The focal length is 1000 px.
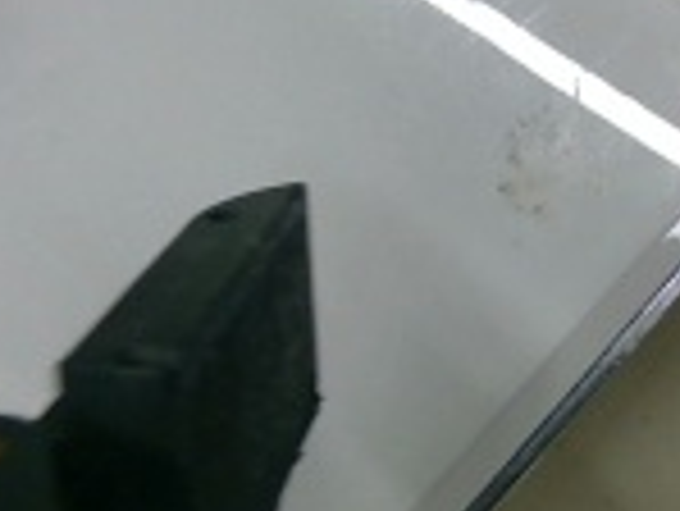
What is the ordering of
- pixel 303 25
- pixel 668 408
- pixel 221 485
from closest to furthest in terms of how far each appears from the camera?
1. pixel 221 485
2. pixel 668 408
3. pixel 303 25

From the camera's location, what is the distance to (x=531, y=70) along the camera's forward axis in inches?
5.31

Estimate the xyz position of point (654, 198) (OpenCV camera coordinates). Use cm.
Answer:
(4.1, -0.7, 12.5)

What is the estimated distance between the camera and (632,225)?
0.125m

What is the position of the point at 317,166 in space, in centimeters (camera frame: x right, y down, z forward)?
(-0.2, -1.2, 13.7)

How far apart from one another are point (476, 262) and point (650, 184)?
0.082 ft

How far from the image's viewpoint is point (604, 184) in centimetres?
12.7

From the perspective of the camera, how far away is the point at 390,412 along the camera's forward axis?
124mm

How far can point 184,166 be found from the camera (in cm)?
14.2

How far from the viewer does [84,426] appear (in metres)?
0.067

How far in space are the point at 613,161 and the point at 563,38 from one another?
0.020 m

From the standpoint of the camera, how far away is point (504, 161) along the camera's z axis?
0.131 metres

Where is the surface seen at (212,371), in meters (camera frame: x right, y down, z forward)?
(-0.008, 0.008, 0.071)

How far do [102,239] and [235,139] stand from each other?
0.022m

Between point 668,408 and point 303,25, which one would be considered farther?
point 303,25

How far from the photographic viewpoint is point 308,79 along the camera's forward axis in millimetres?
142

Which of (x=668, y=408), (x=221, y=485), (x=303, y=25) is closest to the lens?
(x=221, y=485)

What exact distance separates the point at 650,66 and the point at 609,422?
0.049m

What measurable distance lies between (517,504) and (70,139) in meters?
0.080

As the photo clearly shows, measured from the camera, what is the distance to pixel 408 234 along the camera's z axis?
0.131 m

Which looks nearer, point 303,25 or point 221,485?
point 221,485

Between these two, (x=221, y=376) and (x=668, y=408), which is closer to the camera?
(x=221, y=376)

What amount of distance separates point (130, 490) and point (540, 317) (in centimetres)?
6.9
